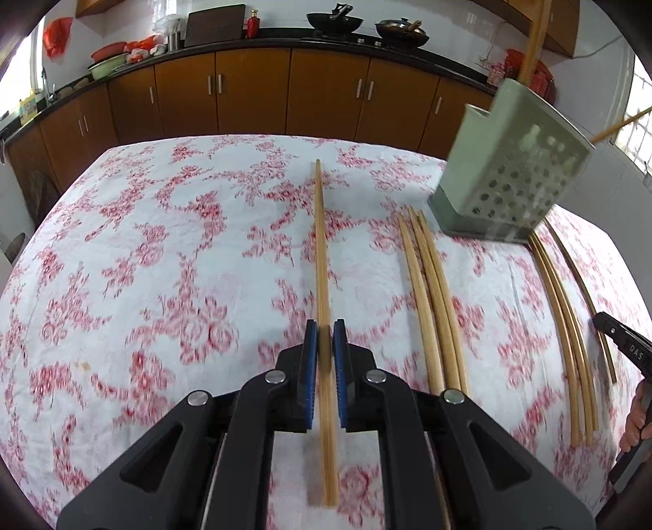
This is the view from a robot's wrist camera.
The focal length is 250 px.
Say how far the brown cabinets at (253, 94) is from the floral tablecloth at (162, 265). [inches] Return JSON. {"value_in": 49.3}
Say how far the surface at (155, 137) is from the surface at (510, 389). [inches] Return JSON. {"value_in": 68.5}
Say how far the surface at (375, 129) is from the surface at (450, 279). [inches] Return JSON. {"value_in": 50.5}
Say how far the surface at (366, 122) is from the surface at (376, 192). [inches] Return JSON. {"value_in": 46.5}
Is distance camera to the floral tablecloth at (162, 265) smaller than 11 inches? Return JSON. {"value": true}
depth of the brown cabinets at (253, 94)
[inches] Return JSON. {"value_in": 40.1}
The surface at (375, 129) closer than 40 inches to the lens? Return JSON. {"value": false}
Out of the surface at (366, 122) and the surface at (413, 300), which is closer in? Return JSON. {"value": "surface at (413, 300)"}
